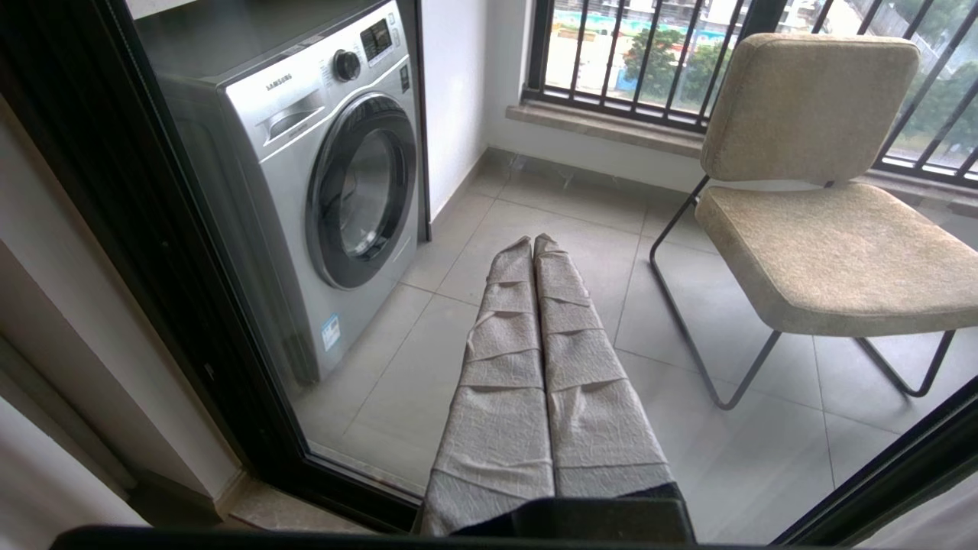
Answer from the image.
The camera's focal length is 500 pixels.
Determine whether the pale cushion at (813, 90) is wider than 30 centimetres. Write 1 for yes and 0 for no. 1
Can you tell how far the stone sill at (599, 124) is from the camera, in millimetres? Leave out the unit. 1886
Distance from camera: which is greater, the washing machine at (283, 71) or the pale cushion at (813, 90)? pale cushion
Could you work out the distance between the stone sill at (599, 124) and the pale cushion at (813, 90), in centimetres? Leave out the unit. 74.4
